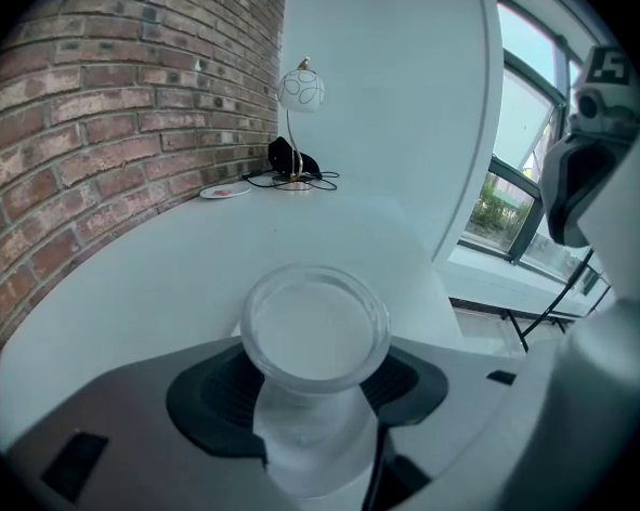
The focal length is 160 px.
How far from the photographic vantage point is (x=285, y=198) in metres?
0.43

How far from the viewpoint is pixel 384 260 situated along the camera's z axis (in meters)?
0.25

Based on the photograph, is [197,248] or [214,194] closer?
[197,248]

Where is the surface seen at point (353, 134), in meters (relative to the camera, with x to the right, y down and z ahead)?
(0.164, -0.569, 0.665)

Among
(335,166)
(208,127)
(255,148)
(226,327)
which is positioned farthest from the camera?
(335,166)

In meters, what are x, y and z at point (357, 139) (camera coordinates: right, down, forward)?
(0.185, -0.550, 0.672)

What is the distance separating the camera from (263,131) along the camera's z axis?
62.6 cm

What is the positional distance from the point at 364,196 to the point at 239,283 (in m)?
0.51

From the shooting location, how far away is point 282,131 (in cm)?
72.5

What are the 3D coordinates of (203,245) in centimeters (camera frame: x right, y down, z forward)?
(-18.6, -1.7, 22.4)

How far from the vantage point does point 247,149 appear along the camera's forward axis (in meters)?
0.57

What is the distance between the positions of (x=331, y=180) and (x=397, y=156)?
348 millimetres

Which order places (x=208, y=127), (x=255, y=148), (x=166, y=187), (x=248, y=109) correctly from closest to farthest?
1. (x=166, y=187)
2. (x=208, y=127)
3. (x=248, y=109)
4. (x=255, y=148)

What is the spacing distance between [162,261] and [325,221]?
0.976 feet

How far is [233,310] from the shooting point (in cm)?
14.6

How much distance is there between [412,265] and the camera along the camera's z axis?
0.24 metres

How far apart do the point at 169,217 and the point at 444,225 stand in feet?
3.89

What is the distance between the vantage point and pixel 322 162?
0.76 meters

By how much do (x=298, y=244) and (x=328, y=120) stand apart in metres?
0.74

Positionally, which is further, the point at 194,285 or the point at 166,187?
the point at 166,187

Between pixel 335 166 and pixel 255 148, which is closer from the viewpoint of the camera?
pixel 255 148

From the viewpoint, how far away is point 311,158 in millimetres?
622

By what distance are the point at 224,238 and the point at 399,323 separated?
27.6cm
